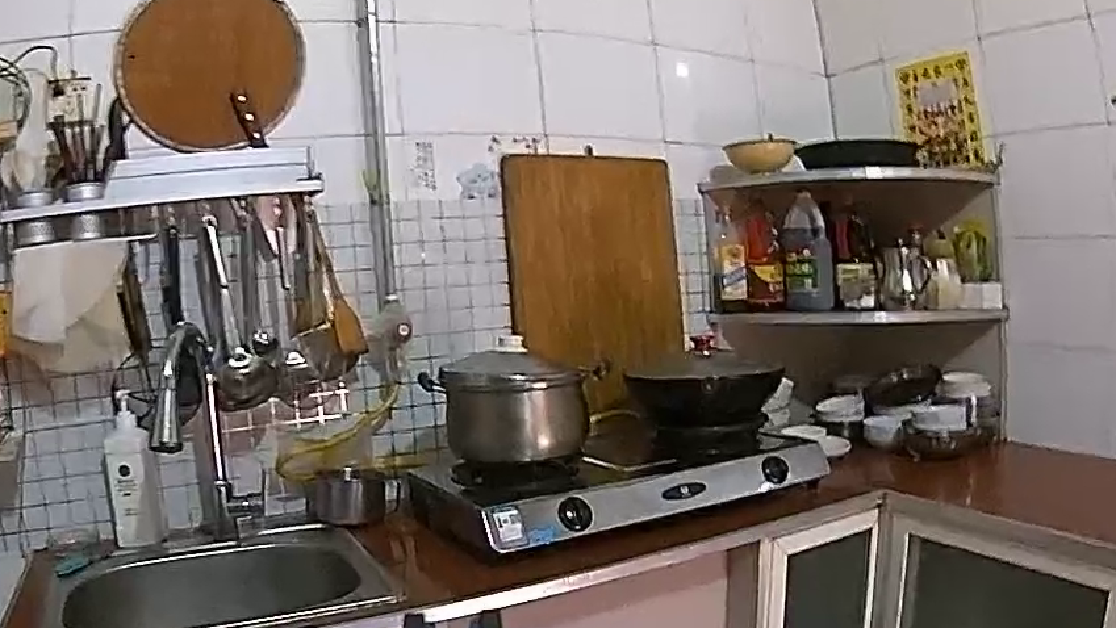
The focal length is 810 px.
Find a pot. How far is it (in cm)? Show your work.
Location: (511, 410)
Opposite edges: (445, 437), (585, 376)
Apparent size = √((585 - 445)² + (437 - 376)²) = 153 px
True size ≈ 24.9 cm
Distance = focal length · true size / apparent size = 810 · 24.9 / 153 = 131.8 cm
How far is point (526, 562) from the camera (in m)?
1.171
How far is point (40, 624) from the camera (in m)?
1.025
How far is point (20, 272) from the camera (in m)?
1.174
